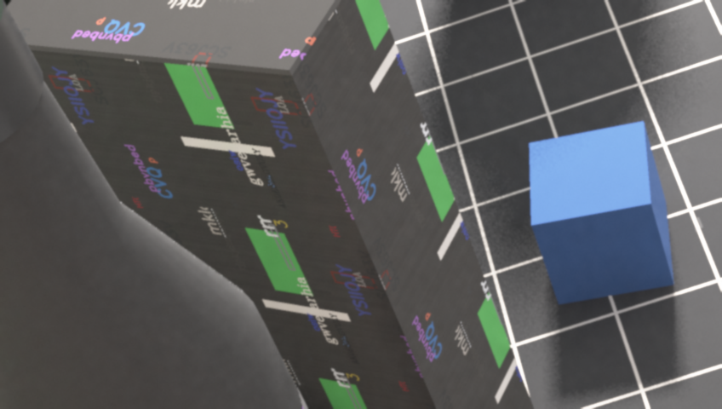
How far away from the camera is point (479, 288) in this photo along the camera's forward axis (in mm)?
495

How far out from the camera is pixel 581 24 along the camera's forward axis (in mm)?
644

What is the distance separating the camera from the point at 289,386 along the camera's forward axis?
39.6 cm

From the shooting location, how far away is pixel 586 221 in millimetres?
534

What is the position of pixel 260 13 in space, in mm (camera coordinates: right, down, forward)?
(-22, -42, 425)

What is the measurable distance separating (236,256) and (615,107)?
0.604 ft

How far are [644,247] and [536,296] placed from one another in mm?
39

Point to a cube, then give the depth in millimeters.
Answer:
(599,213), 532 millimeters

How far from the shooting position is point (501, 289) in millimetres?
570

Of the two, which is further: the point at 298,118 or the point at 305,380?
the point at 305,380

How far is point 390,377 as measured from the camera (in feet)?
1.58

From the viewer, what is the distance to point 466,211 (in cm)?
59.8

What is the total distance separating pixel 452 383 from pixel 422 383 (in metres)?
0.01

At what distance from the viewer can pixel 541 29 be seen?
64.9 centimetres

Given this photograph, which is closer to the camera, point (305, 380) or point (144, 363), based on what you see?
point (144, 363)

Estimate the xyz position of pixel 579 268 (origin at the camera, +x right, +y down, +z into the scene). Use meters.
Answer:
(0.062, 0.018, 0.548)

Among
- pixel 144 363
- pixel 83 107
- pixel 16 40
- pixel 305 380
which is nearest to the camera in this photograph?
pixel 16 40

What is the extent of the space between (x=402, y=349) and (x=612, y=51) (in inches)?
7.73
